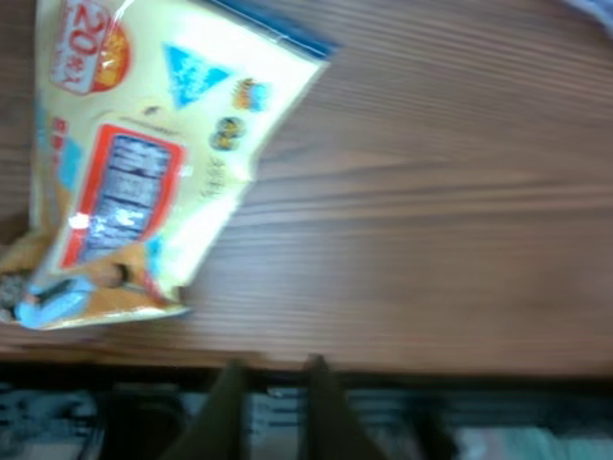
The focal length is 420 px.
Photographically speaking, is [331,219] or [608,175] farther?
[608,175]

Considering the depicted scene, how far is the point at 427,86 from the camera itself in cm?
24.9

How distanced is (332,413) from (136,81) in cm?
17.6

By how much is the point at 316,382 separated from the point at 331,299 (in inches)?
9.95

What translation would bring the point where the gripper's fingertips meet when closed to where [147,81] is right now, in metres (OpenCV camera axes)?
(-0.065, -0.104, 0.093)

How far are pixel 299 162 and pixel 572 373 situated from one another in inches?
15.00

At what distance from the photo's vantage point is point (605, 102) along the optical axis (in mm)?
278

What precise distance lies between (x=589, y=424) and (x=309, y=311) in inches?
13.76

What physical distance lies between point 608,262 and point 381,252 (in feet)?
0.656

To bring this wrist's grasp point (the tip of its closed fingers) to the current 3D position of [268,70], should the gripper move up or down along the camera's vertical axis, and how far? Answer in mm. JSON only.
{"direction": "up", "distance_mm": 113}

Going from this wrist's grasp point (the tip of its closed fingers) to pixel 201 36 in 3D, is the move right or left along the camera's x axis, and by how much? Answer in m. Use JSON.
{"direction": "left", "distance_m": 0.039}

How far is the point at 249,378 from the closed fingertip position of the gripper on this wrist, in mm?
282

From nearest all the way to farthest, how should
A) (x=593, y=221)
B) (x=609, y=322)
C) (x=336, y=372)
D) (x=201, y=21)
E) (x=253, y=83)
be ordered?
(x=201, y=21)
(x=253, y=83)
(x=593, y=221)
(x=336, y=372)
(x=609, y=322)

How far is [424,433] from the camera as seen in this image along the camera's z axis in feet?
1.341

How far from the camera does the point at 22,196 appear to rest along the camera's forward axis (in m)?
0.236

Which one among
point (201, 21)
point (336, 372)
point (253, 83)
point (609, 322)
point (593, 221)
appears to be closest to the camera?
point (201, 21)

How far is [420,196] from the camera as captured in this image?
291mm

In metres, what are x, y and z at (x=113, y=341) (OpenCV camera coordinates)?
(-0.152, 0.088, 0.311)

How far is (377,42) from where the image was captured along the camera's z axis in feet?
0.756

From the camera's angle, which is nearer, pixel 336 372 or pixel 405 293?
pixel 405 293

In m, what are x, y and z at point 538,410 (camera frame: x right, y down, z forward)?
(0.232, 0.182, 0.436)

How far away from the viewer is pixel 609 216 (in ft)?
1.092

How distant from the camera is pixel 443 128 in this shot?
0.873ft

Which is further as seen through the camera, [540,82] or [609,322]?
[609,322]

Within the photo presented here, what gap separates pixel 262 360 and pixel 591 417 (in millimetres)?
354

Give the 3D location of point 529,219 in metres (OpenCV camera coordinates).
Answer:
(0.163, -0.008, 0.320)

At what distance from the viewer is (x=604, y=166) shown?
305 millimetres
